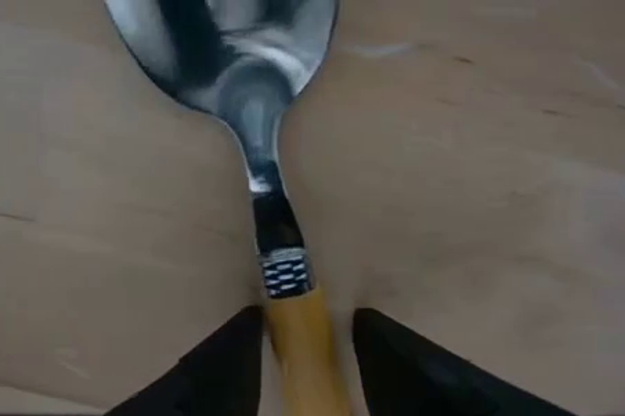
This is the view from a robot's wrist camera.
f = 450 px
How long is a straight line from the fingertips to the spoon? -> 0.065 m, roughly.
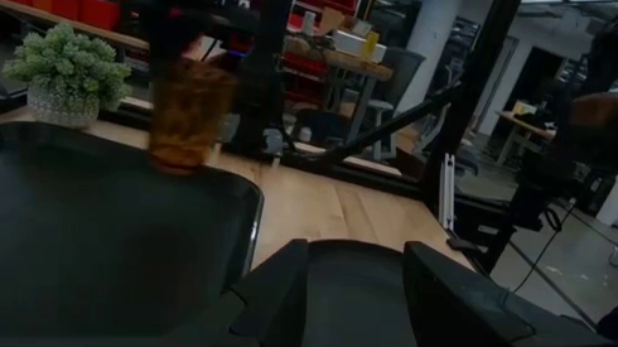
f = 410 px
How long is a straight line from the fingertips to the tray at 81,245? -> 0.361 m, roughly.
